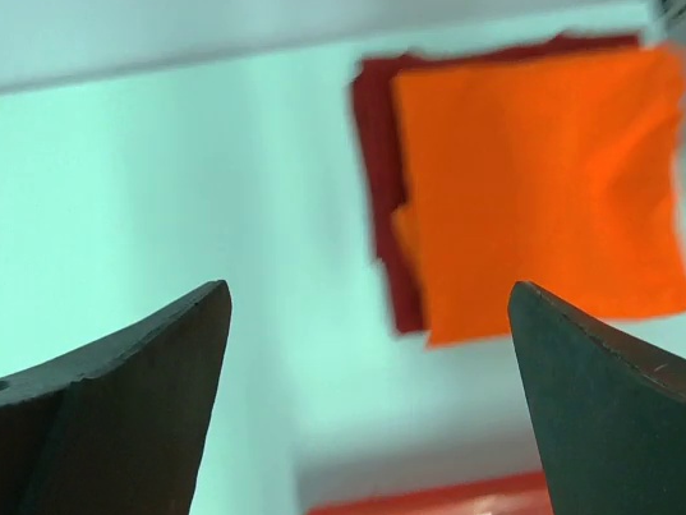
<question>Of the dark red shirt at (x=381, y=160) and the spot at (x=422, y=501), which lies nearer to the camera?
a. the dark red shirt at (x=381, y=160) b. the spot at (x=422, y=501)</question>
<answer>b</answer>
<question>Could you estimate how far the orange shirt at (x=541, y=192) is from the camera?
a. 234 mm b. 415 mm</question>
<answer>b</answer>
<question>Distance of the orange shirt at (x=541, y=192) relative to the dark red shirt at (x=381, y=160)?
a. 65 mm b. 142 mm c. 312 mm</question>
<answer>b</answer>
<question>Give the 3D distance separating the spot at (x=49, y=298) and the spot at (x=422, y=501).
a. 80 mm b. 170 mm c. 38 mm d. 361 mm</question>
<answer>d</answer>
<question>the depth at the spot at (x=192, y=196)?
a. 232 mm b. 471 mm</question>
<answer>b</answer>
